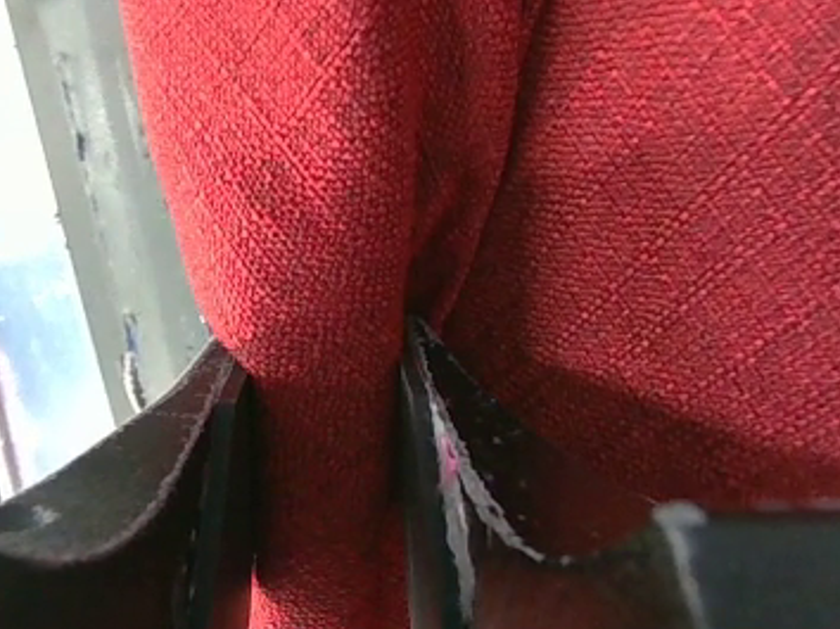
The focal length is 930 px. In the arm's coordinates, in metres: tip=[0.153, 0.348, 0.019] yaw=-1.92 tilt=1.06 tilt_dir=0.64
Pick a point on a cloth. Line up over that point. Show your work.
Cloth: pixel (618, 8)
Going straight down, the gripper lands at: (386, 322)
Gap right in the image: about 0.044 m
Gap up in the image: about 0.058 m
Image right, in the arm's axes = (cos(yaw), sin(yaw)) = (cos(-1.92), sin(-1.92)) = (-0.342, -0.940)
Image up, in the arm's axes = (-sin(yaw), cos(yaw)) = (0.940, -0.342)
Move = gap right * image right + gap up * image up = 0.044 * (-0.342, -0.940) + 0.058 * (0.940, -0.342) = (0.039, -0.061) m
Target = tip + move = (0.153, 0.348) + (0.039, -0.061) = (0.192, 0.287) m
Length of the move = sqrt(0.039^2 + (-0.061)^2) = 0.072 m
Lined up already (within 0.02 m)? 0.072 >= 0.02, so no
